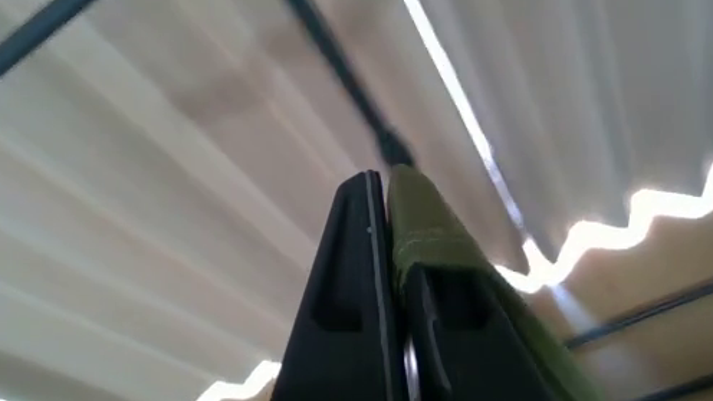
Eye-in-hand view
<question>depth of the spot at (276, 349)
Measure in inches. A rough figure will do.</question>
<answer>51</answer>
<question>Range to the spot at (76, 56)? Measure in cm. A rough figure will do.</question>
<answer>62</answer>
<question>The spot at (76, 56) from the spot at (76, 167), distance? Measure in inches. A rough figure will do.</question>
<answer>8</answer>
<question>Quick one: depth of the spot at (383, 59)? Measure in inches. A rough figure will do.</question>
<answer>28</answer>
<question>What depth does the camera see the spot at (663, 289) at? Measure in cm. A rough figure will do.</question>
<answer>106</answer>
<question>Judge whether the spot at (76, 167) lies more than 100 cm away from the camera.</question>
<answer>No</answer>
